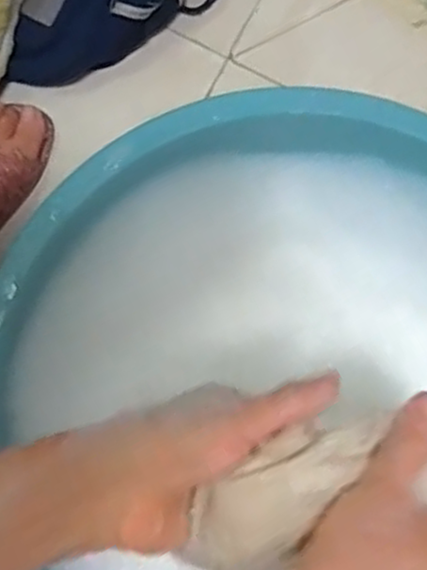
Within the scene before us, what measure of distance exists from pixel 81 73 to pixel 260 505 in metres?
0.441

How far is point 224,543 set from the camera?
34.9 cm

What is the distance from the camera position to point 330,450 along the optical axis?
345 mm

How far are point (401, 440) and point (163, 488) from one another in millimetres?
113

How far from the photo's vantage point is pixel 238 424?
13.53 inches

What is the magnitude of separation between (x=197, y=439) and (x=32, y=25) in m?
0.426

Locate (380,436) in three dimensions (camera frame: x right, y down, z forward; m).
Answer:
(0.081, 0.072, 0.361)

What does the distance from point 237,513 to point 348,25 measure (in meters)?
0.492

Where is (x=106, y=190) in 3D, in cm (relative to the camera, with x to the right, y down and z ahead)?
(-6.6, -5.9, 44.6)

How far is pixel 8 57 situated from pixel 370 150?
0.334 meters

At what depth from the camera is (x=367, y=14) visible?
2.195 ft

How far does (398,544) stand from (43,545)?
0.153 m

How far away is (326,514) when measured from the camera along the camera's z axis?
34.6cm

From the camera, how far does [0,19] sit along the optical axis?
570 millimetres

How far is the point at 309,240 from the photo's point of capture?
52.0 centimetres

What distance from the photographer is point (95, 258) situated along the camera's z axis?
0.497 meters

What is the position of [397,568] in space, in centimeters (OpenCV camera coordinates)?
(8.0, 12.1, 33.0)

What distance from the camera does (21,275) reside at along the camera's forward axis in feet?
1.448
